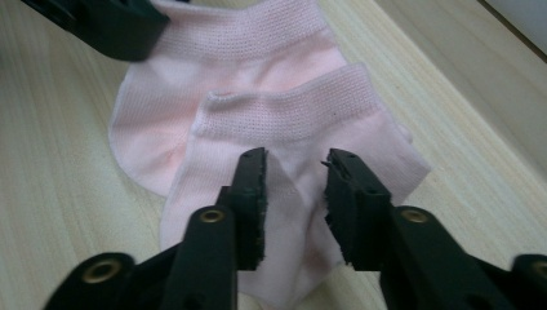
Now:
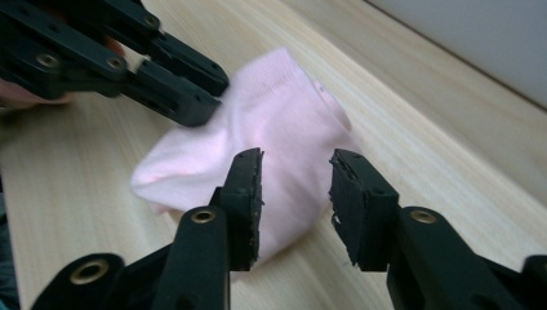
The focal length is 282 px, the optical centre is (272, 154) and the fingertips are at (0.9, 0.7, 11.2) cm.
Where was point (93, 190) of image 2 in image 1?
[55, 150]
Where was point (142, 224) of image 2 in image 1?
[121, 200]
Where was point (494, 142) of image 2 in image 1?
[543, 144]
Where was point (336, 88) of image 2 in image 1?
[367, 52]
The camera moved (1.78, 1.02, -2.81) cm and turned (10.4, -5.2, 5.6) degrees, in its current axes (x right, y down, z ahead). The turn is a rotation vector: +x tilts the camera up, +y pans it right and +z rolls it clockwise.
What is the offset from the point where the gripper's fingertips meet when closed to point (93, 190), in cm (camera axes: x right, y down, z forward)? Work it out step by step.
Same point in image 1: (55, 150)
Lens distortion: small
Without the rotation = (55, 150) rotated by (-10.4, 5.2, -5.6) degrees = (92, 219)
Shift in y = 219 - 190 = 29 px
Pixels from centre = 219 - 154 = 65 px
Depth = (focal length * move down - pixels from centre * move ahead) / shift = (282 * 1.02 - 65 * (-2.81)) / 29 = (287.64 - (-182.65)) / 29 = 470.29 / 29 = 16.2 cm
Right of the camera = (x - centre x) * depth / focal length = (93 - 272) * 16.2 / 282 = -10.3 cm
Down from the camera = (y - centre y) * depth / focal length = (190 - 154) * 16.2 / 282 = 2.1 cm
Offset = (right, down, depth) - fingertips = (-10.3, 2.1, 16.2) - (0.9, 0.7, 11.2) = (-11.2, 1.4, 5.0) cm
If I closed now, would that point be between the fingertips? no
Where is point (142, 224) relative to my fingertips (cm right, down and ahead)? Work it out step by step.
Same point in image 1: (121, 200)
Lens distortion: small
Without the rotation = (121, 200) rotated by (-10.4, 5.2, -5.6) degrees = (153, 265)
Shift in y = 265 - 224 = 41 px
Pixels from centre = 265 - 154 = 111 px
Depth = (focal length * move down - pixels from centre * move ahead) / shift = (282 * 1.02 - 111 * (-2.81)) / 41 = (287.64 - (-311.91)) / 41 = 599.55 / 41 = 14.6 cm
Right of the camera = (x - centre x) * depth / focal length = (142 - 272) * 14.6 / 282 = -6.7 cm
Down from the camera = (y - centre y) * depth / focal length = (224 - 154) * 14.6 / 282 = 3.6 cm
Offset = (right, down, depth) - fingertips = (-6.7, 3.6, 14.6) - (0.9, 0.7, 11.2) = (-7.6, 2.9, 3.4) cm
If I closed now, would that point be between the fingertips? no
